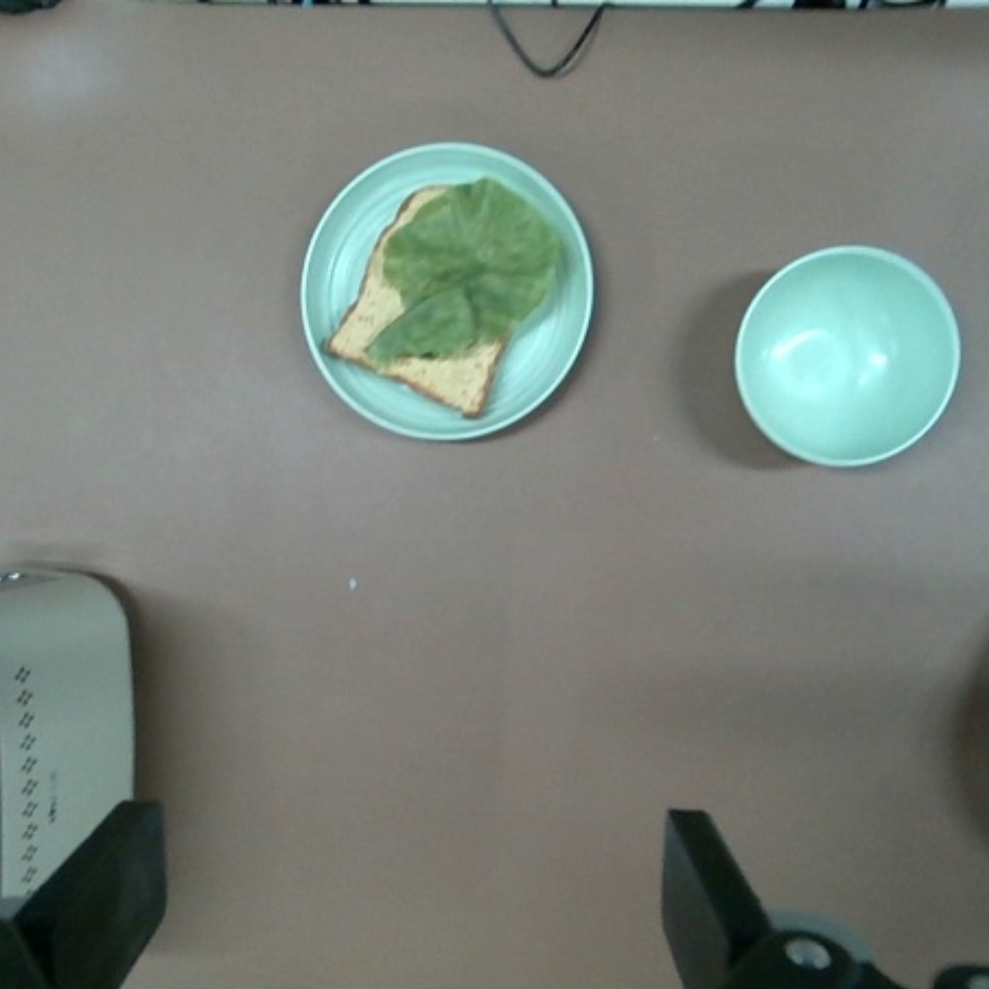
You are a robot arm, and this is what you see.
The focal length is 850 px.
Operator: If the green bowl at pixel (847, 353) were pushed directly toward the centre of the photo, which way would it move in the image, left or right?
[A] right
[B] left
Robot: [B] left
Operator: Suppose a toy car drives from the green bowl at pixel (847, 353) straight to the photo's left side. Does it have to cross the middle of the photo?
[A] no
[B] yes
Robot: [B] yes
